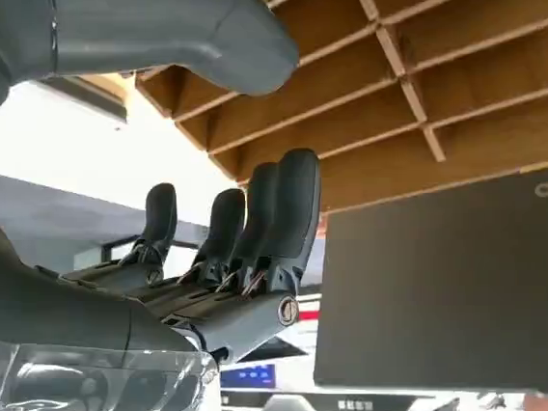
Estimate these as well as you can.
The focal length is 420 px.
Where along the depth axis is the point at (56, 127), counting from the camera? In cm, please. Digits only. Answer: 34.7
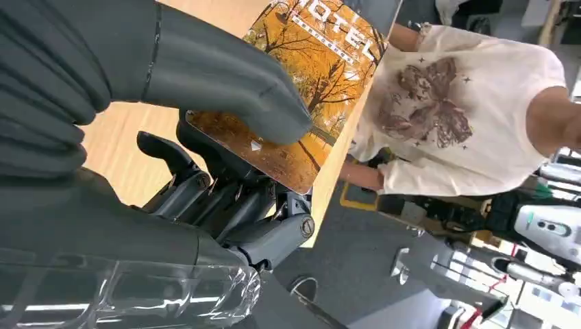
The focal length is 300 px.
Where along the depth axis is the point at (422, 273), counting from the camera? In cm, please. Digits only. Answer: 319.3
